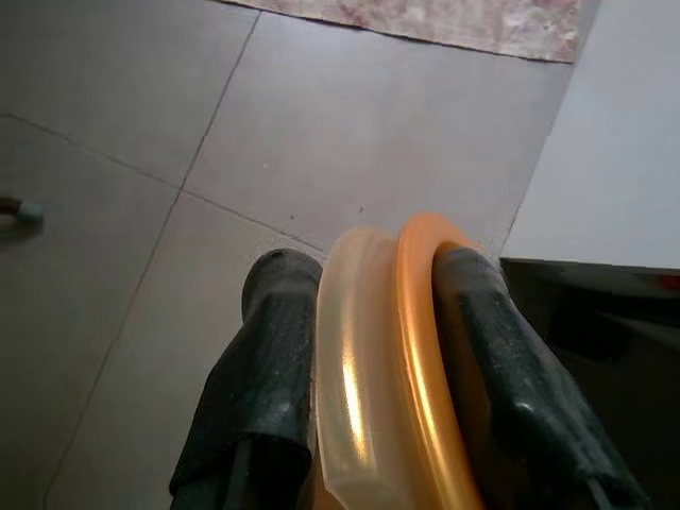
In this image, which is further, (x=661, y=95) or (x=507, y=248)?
(x=507, y=248)

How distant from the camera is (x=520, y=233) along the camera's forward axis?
2.276 feet

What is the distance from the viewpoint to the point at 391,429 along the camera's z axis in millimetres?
61

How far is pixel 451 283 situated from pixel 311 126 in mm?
631

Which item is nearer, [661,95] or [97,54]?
[661,95]

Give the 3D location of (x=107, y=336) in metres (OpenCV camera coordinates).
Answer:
(-0.364, 0.120, 0.663)

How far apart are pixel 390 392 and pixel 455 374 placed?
0.036 feet

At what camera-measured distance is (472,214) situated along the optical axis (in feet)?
2.320

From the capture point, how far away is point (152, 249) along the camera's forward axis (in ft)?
2.125

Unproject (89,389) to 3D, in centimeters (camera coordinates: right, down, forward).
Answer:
(-40.5, 20.9, 68.6)

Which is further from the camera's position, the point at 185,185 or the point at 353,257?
the point at 185,185

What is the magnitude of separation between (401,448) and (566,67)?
83.9 centimetres

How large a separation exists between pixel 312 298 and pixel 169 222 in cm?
63.1

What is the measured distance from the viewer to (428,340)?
0.067m

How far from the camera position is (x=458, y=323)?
0.069 m

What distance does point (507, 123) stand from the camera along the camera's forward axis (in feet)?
2.344

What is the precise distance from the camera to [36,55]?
794 mm
